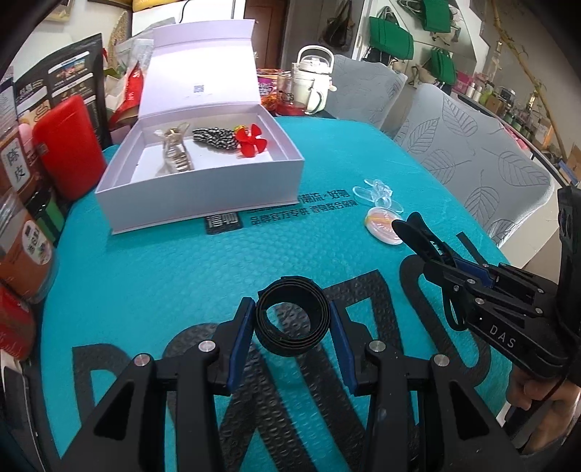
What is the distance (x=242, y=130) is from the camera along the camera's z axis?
11.47 inches

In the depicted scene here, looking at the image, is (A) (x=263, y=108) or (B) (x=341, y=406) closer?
(B) (x=341, y=406)

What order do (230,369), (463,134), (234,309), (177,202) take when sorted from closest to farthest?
(230,369) < (234,309) < (177,202) < (463,134)

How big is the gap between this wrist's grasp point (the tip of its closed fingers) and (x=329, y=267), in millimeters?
84

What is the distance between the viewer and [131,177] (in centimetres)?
25.0

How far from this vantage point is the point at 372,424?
0.045 metres

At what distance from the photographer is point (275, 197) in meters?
0.241

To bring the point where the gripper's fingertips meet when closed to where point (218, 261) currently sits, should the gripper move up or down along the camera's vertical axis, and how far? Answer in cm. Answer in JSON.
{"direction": "up", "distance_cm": 2.0}

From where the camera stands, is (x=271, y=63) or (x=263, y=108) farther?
(x=271, y=63)

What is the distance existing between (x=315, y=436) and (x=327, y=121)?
1.734ft

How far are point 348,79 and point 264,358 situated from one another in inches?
38.72

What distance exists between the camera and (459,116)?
375mm

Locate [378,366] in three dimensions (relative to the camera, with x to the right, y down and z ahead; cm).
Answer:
(3.2, 4.3, 6.7)

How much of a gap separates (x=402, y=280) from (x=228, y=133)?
0.994 feet

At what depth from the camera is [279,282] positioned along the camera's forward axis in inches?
4.73

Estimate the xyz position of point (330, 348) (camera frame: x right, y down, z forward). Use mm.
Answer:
(32, 79, 156)

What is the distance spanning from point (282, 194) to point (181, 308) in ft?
0.510

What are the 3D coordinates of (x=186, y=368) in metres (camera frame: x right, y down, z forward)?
(-0.036, 0.043, 0.063)

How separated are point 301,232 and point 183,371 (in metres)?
0.182

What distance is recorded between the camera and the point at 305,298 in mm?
124

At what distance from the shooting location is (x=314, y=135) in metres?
0.385

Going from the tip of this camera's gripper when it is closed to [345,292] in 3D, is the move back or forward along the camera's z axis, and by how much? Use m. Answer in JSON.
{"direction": "forward", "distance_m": 0.058}

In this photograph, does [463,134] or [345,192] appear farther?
[463,134]

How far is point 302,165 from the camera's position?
21.8 centimetres

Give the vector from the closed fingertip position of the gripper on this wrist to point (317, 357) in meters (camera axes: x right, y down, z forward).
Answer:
(0.022, 0.048, 0.020)

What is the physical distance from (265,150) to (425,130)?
43.7cm

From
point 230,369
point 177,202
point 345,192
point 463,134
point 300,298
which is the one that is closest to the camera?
point 230,369
